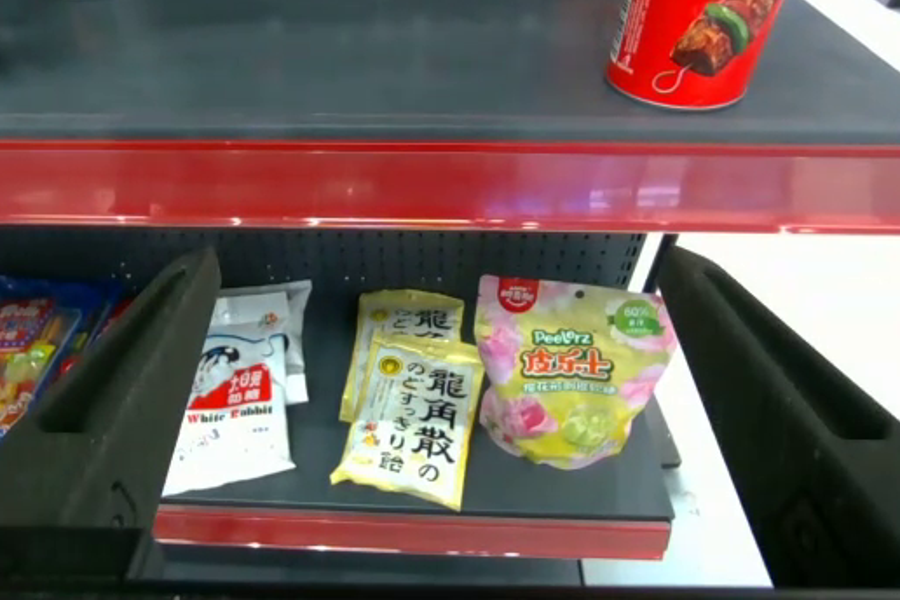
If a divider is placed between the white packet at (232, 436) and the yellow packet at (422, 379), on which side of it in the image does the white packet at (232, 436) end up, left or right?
left
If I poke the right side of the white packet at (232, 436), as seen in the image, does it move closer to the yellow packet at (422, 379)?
no
